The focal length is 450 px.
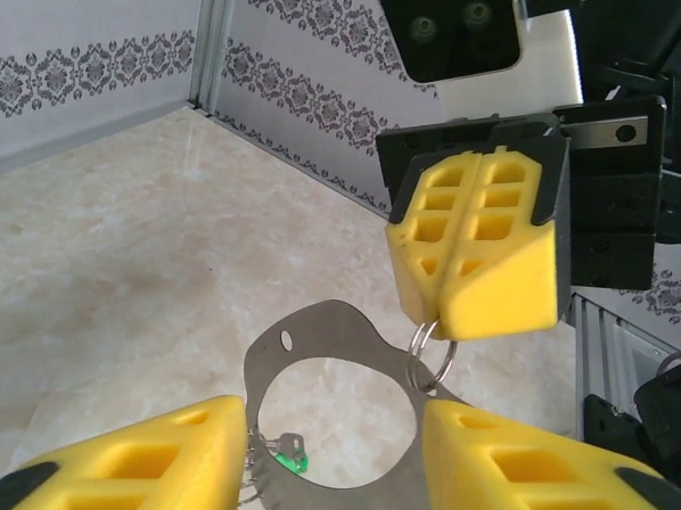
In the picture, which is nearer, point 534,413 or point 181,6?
point 534,413

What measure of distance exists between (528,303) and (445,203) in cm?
4.1

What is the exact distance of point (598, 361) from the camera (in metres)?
0.616

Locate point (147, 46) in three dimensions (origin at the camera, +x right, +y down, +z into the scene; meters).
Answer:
(-0.287, -0.311, 0.656)

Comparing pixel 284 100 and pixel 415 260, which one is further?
pixel 284 100

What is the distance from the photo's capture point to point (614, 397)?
57.0 cm

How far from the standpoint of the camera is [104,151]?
58.6 cm

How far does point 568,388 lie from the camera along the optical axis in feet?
1.822

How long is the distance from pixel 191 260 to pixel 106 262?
8.7 centimetres

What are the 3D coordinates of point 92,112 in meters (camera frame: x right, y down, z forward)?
(-0.352, -0.203, 0.626)

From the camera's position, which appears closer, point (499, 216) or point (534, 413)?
point (499, 216)

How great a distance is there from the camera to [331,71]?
71.3 centimetres

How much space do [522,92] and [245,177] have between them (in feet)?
1.737

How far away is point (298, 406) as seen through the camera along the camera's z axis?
1.354 ft

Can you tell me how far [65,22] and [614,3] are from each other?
58.0 cm

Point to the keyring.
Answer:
(416, 370)

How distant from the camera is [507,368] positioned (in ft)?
1.790

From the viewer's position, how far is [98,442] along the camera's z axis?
6.9 cm
